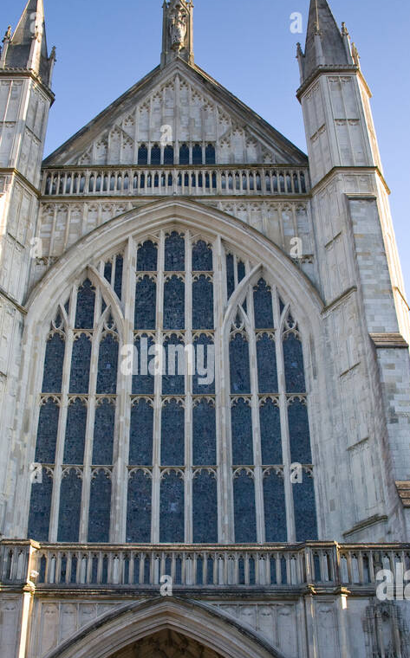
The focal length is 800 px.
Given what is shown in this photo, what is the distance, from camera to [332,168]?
19.2m

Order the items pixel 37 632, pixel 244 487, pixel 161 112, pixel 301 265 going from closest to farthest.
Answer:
pixel 37 632, pixel 244 487, pixel 301 265, pixel 161 112

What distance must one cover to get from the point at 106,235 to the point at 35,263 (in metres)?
1.87

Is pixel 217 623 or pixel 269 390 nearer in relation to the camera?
pixel 217 623

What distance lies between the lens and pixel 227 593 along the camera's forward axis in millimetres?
12027

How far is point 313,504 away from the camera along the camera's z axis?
15710 mm

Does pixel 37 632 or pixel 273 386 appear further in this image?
pixel 273 386

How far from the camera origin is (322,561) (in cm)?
1239

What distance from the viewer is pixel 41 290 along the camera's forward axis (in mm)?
18359

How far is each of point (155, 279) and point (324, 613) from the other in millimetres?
9633

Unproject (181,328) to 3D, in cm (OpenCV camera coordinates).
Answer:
(-54, 0, 1835)

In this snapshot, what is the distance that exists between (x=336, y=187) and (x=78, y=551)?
1061 cm

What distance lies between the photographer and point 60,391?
56.7 ft

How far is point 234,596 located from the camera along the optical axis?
39.4ft

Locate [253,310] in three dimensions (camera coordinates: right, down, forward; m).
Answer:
(1.11, -0.42, 18.61)

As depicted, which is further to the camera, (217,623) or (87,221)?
(87,221)

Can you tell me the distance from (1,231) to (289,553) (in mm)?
9887

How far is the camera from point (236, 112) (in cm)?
2258

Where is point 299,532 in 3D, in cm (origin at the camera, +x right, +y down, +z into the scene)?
(186, 400, 1543)

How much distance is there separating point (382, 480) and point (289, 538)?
2.22 meters

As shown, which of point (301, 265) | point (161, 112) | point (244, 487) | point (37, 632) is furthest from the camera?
point (161, 112)

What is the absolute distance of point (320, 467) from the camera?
52.5ft

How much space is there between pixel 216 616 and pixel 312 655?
60.3 inches
